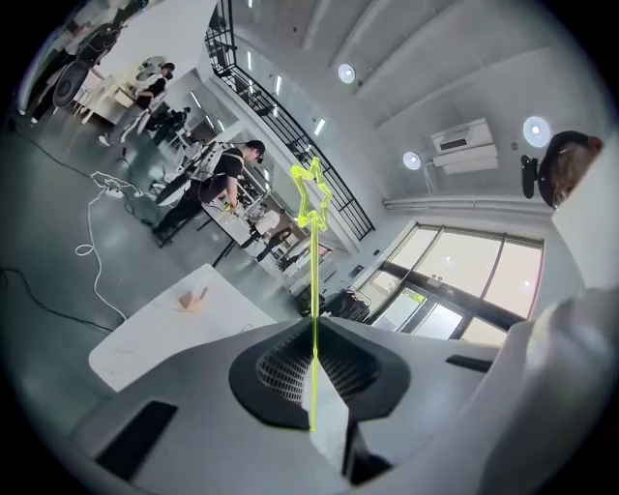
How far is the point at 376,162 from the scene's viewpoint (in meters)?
4.697

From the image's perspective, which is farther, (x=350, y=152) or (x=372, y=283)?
(x=350, y=152)

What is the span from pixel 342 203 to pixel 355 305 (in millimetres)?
3236

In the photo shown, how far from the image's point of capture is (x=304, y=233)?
7.391m

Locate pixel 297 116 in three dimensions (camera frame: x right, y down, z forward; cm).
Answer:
(-67.9, -620.3, 559.2)

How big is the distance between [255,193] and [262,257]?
189.4 centimetres

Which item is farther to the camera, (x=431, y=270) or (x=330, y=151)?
(x=330, y=151)

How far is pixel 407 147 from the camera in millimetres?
3731

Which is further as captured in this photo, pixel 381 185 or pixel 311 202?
pixel 381 185

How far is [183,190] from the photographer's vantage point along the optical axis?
111.4cm

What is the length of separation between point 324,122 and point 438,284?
6.348 m

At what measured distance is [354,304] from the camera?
3.039m

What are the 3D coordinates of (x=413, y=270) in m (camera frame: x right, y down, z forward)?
(2.525, 0.591, 3.184)

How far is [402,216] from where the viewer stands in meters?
4.611

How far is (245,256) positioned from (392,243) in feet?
13.950

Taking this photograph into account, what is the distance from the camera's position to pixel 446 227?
10.713ft

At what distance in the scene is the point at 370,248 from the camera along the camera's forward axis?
14.778 feet

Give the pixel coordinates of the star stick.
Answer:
(312, 290)
